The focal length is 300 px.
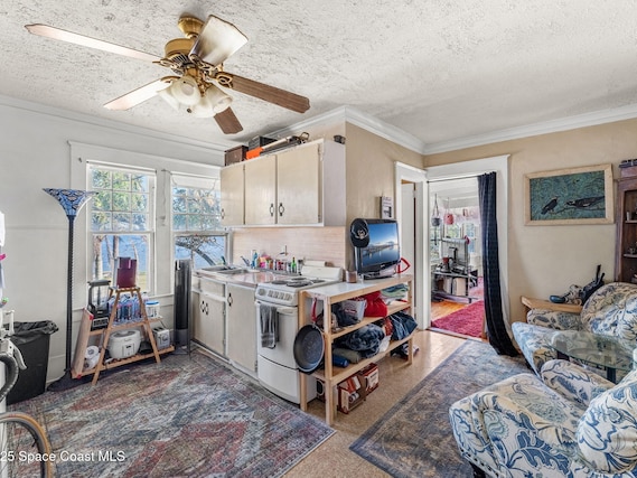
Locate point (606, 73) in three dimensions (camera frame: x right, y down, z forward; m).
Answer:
(2.18, -1.25, 2.14)

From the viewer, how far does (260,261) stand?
3.77 m

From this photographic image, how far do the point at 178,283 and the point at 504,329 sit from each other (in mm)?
3807

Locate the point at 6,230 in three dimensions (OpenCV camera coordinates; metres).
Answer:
(-2.71, -0.08, 2.70)

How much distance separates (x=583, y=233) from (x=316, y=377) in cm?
304

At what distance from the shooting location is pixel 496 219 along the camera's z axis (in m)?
3.43

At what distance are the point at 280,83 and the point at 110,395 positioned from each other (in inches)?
118

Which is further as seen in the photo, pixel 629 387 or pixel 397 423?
pixel 397 423

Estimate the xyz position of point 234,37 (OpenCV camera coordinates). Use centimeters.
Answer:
(-38, -93, 139)

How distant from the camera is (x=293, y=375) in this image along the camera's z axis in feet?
7.65

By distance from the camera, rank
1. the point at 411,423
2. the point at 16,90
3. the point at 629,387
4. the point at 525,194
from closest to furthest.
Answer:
the point at 629,387
the point at 411,423
the point at 16,90
the point at 525,194

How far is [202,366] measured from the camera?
3.12m

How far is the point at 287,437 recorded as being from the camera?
2008mm

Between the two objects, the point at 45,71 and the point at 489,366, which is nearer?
the point at 45,71

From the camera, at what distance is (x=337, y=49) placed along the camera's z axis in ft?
6.38

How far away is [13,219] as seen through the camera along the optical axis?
276 cm

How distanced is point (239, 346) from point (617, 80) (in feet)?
12.9

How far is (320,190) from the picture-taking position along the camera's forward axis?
270cm

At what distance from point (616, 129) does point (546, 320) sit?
78.2 inches

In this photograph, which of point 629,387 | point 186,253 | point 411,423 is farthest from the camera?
point 186,253

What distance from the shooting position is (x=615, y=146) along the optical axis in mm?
2760

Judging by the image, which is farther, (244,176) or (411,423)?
(244,176)

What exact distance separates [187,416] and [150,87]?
2297mm
